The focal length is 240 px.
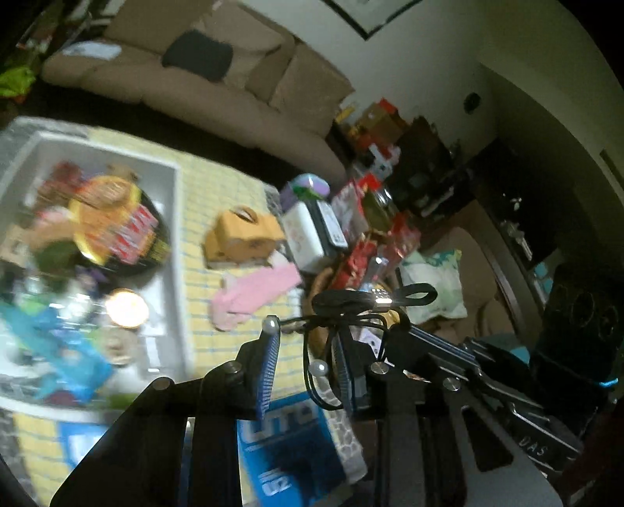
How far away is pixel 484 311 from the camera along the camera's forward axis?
50.20 inches

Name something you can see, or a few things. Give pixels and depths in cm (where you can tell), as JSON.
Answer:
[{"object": "tangled black cable", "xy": [351, 312]}, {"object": "blue box", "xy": [285, 449], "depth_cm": 26.1}]

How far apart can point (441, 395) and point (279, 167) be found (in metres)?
1.299

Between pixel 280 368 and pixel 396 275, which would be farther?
pixel 396 275

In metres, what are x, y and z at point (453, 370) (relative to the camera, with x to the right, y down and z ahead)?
(0.075, 0.057, 0.096)

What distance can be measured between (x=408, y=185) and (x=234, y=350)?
2.679m

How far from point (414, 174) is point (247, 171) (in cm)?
197.3

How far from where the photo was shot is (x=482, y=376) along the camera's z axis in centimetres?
8.9

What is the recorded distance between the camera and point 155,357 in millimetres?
244

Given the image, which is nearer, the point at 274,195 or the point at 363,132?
the point at 274,195

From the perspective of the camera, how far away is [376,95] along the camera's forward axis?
1752 millimetres

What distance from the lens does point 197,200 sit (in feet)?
1.621

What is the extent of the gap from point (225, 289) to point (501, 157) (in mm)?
4044

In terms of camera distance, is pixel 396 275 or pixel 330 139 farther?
pixel 330 139

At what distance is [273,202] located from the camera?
702 millimetres

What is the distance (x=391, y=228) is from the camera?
24.78 inches

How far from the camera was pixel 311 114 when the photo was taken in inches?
57.33

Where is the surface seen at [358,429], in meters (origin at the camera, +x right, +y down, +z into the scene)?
(0.101, 0.334, 0.378)
